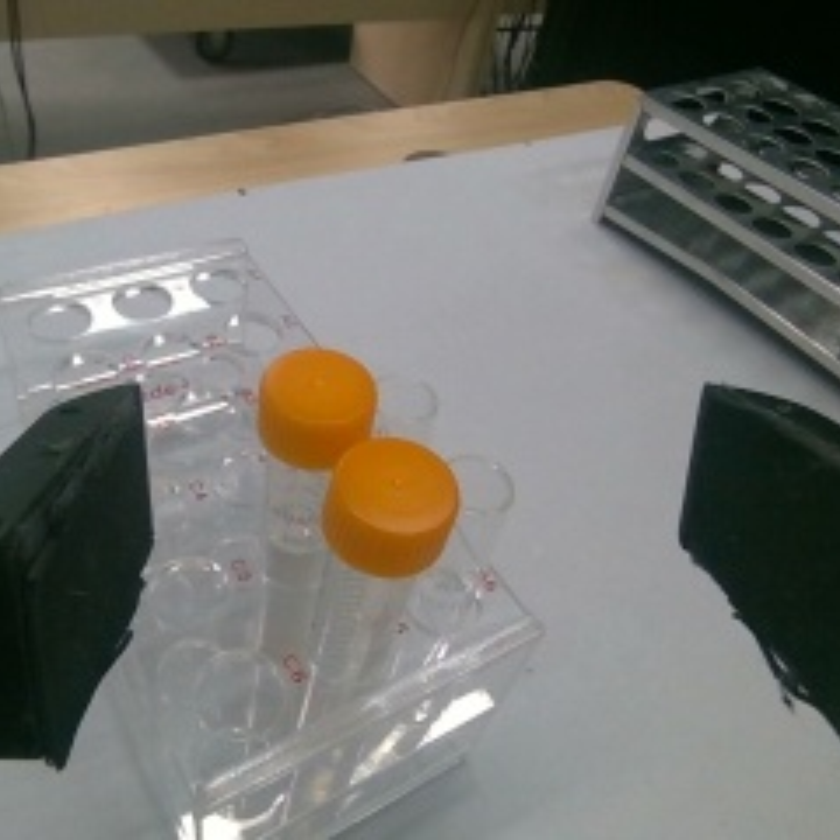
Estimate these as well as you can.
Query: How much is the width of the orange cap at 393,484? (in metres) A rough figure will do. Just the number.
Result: 0.02
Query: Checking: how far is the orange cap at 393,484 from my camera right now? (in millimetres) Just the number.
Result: 119
